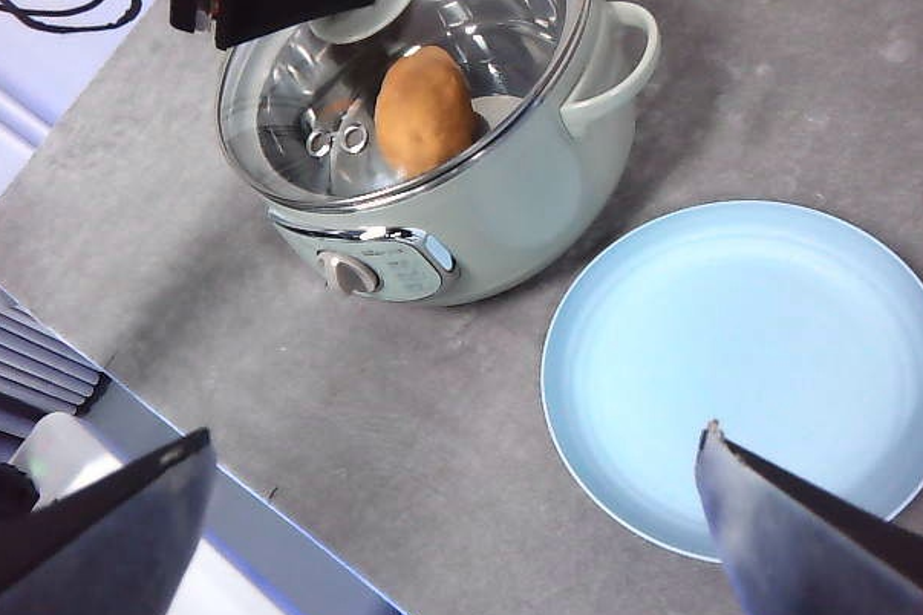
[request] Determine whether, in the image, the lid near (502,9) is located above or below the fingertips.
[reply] above
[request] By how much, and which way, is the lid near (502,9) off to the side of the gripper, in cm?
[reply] right by 2.9 cm
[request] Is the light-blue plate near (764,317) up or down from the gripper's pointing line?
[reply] down
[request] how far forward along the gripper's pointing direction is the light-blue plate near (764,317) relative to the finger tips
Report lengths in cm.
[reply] 24.4 cm
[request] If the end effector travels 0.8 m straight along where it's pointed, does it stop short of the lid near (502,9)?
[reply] no
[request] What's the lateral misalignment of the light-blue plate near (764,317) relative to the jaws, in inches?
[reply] right by 6.7 in
